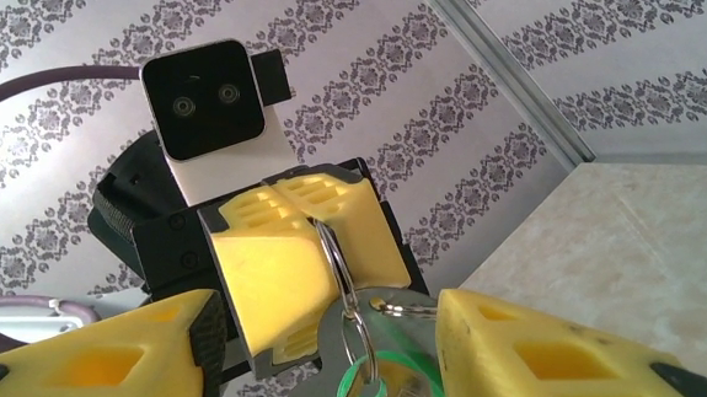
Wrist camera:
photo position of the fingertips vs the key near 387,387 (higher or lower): Higher.
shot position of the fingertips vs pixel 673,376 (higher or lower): Higher.
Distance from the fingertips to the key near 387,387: 3.3 cm.
